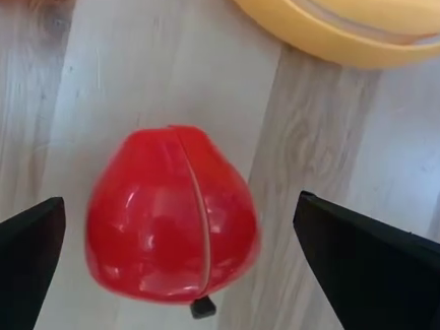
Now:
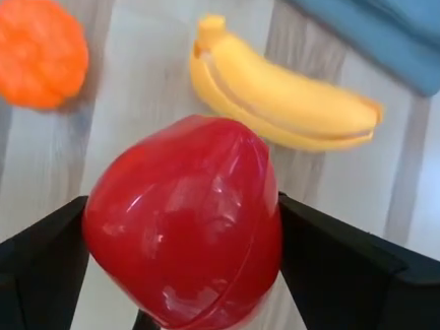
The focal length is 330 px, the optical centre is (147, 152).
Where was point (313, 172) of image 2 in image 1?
[363, 102]
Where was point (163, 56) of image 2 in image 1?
out of view
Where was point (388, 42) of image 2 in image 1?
out of view
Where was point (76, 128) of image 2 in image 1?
[49, 29]
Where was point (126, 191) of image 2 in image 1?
moved
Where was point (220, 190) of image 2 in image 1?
moved
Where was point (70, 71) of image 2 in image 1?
out of view
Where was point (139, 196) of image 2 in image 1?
moved
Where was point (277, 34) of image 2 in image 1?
out of view
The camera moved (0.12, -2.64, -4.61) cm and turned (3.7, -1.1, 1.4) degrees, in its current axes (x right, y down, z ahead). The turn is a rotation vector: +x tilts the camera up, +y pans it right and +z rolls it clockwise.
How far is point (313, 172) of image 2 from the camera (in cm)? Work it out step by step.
Match in image 1: (363, 102)
Lens distortion: small
Corrected for the turn = (363, 102) rotated by (-3.7, 1.1, -1.4) degrees = (369, 118)
Disparity in x = 369 - 313 = 56 px
Pixels from centre = 369 - 147 = 222 px
Depth = (focal length × move right - pixels from centre × move ahead) / disparity = (330 × 0.12 - 222 × (-4.61)) / 56 = (39.6 - (-1023.42)) / 56 = 1063.02 / 56 = 19.0 cm
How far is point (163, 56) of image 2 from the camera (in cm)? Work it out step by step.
Match in image 1: out of view, so can't triangulate
Depth by eye ≈ 18.1 cm
